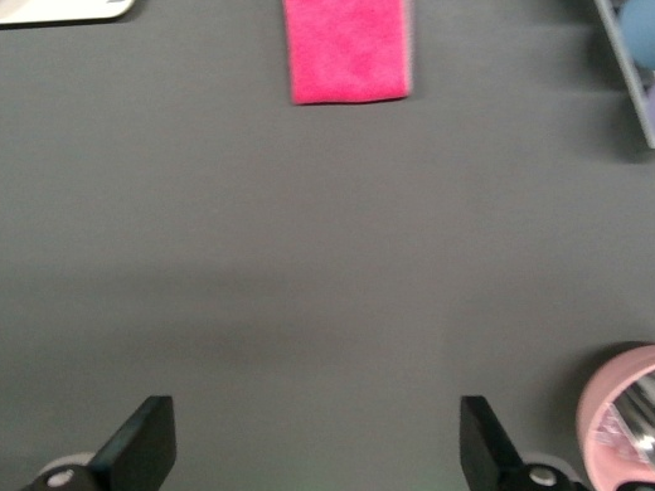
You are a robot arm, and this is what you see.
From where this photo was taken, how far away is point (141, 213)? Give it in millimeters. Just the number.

551

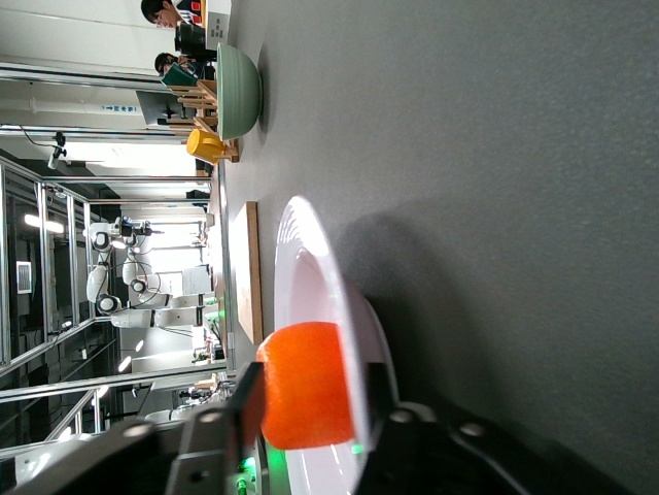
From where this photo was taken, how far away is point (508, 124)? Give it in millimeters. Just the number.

119

